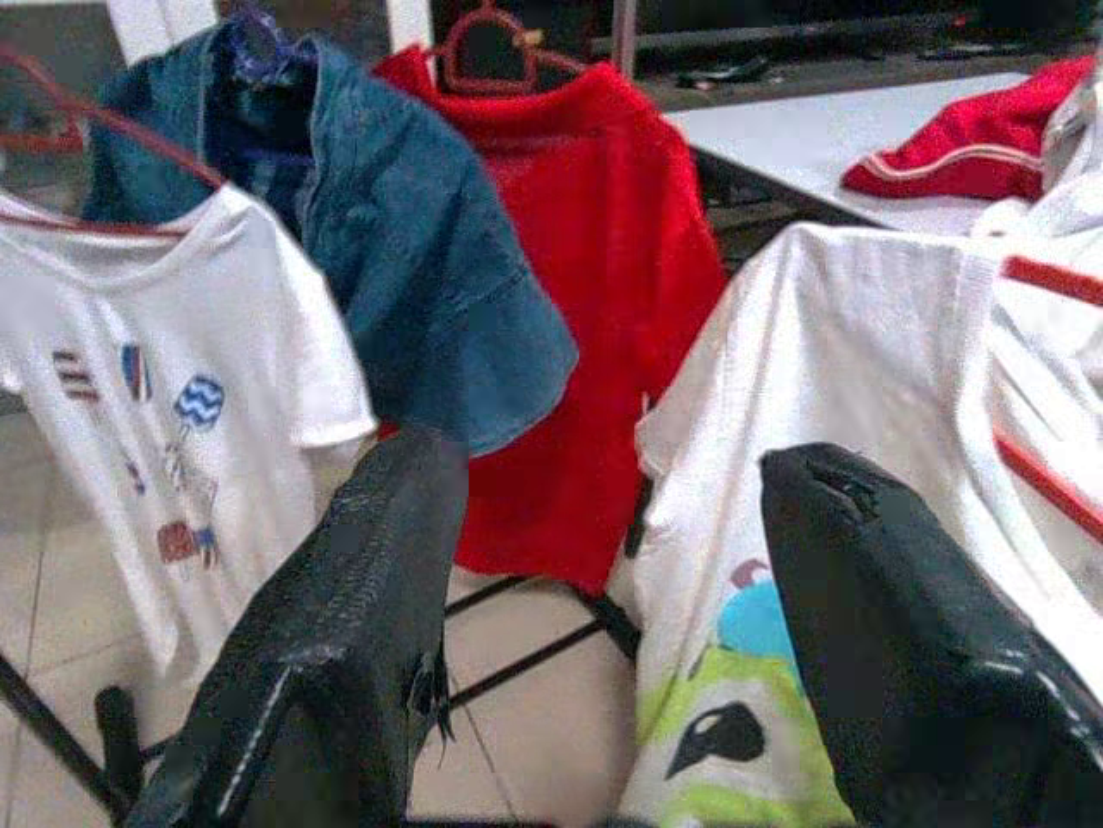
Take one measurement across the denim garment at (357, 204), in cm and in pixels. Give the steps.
Physical size ~ 34.5 cm
Endpoints: (205, 33), (544, 414)
Size in the image = sqrt((544 - 205)**2 + (414 - 33)**2) = 510 px
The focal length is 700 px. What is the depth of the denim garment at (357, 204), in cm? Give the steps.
Depth = focal length * physical size / size in the image = 700 * 34.5 / 510 = 47.4 cm
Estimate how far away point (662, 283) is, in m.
0.597
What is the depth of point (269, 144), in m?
0.461
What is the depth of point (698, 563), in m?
0.426
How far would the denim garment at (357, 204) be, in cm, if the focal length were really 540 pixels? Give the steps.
Depth = focal length * physical size / size in the image = 540 * 34.5 / 510 = 36.5 cm
